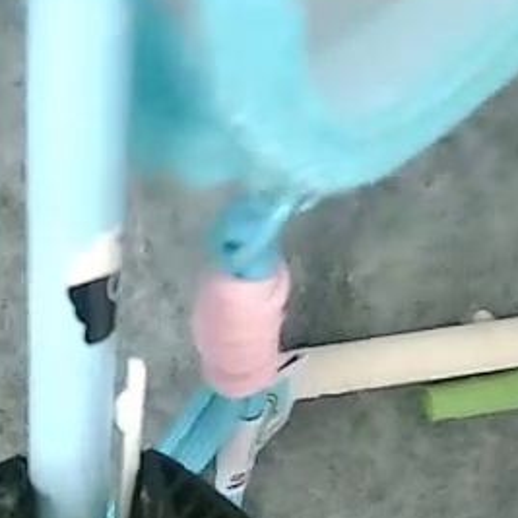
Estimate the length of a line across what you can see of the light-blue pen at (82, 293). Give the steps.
Real size ≈ 1.1 cm
Endpoints: (28, 294), (115, 293)
Size in the image = √((115 - 28)² + (294 - 293)²) = 87 px
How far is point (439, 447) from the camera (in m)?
0.23
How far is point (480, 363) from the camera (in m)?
0.21
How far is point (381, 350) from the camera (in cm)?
21.2
